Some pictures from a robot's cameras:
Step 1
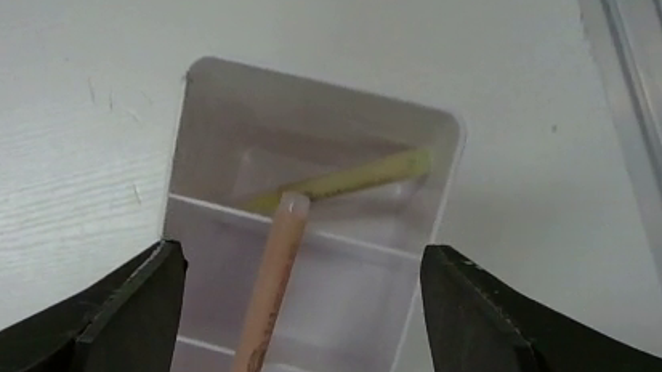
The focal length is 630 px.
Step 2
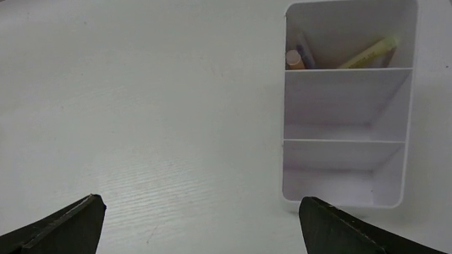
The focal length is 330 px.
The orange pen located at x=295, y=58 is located 16.7 centimeters from the end effector's fingertips.
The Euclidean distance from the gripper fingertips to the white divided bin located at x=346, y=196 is 23.5 centimeters.
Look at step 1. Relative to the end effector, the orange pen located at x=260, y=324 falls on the left.
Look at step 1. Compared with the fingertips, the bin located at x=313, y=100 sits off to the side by 0.5 centimeters to the right.
